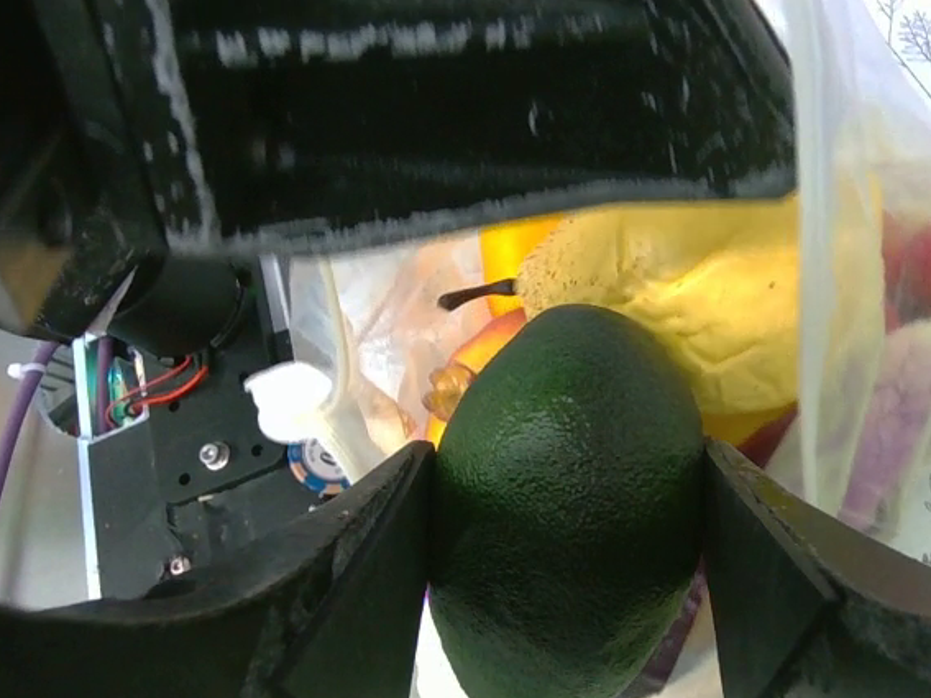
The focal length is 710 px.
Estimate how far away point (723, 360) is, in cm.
14.1
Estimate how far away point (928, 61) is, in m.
0.350
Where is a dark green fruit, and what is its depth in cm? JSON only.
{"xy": [557, 427], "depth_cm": 12.1}
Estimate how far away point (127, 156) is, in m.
0.070
